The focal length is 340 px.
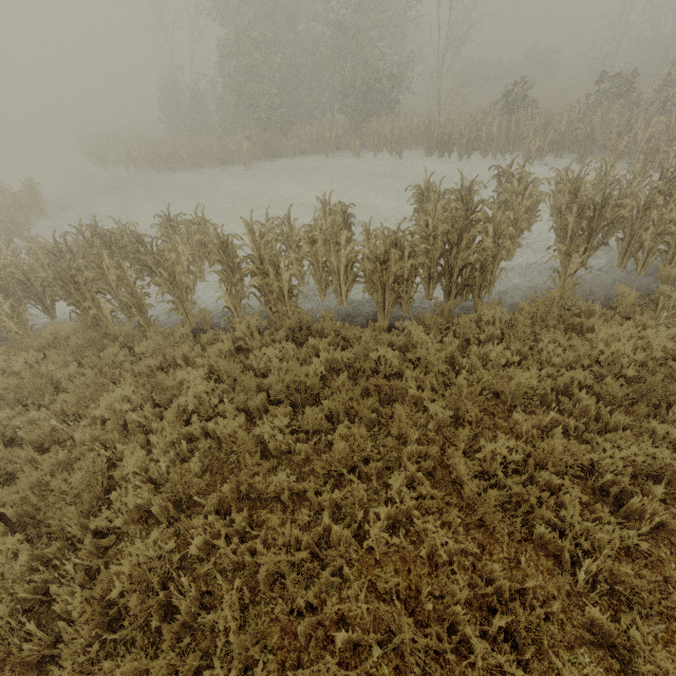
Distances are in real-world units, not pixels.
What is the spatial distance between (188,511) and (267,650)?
1892 millimetres

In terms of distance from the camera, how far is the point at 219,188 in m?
18.8

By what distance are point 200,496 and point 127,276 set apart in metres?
6.26

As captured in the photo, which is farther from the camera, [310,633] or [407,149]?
[407,149]

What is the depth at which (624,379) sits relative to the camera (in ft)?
16.0

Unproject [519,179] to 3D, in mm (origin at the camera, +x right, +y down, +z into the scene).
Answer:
(4991, -4380, 9312)

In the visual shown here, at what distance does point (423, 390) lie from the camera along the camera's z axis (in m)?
5.46

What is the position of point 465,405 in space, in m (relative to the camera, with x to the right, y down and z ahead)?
(1.88, 0.99, 5.00)

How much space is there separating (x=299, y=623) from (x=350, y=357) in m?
3.66

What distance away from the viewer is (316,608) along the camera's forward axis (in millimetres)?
3488

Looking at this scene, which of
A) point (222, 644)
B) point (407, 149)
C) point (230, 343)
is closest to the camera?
point (222, 644)

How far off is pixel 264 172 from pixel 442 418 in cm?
1999

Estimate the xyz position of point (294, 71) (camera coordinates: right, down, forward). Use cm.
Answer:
(-298, -1812, 2297)

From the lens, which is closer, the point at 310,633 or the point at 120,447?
the point at 310,633

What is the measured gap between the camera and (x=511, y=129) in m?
15.7

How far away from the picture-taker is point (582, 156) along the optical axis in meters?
13.7

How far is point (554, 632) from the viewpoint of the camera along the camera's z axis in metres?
2.85

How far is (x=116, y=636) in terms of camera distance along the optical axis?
3277 mm

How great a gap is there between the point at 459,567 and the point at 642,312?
6.09 meters

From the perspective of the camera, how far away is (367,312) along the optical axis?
7.60 metres

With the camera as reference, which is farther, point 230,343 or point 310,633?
point 230,343

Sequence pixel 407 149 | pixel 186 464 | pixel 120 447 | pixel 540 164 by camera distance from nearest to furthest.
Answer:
pixel 186 464 < pixel 120 447 < pixel 540 164 < pixel 407 149

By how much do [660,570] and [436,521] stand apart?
7.11ft
